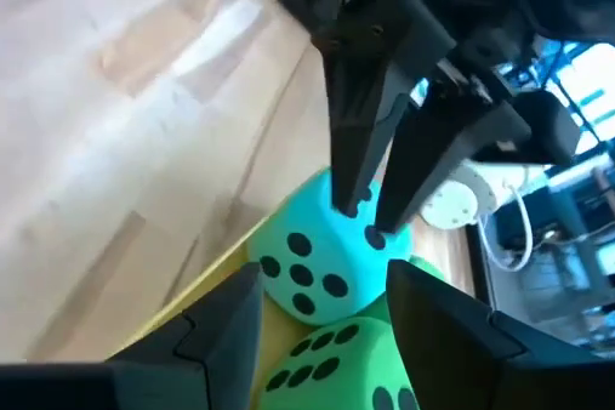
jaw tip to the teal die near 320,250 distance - 12 cm
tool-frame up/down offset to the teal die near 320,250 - down by 4 cm
